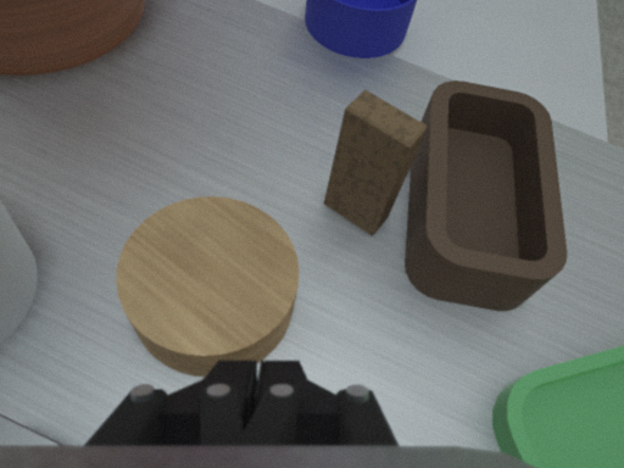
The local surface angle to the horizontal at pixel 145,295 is 0°.
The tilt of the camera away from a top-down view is 33°.
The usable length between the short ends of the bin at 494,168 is 75mm.
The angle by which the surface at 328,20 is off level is 89°.
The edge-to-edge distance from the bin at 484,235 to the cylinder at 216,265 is 44mm.
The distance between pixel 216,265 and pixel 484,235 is 105mm.
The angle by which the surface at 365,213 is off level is 90°.
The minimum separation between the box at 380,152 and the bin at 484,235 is 8mm.
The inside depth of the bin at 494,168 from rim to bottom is 19mm.
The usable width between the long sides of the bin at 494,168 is 35mm.
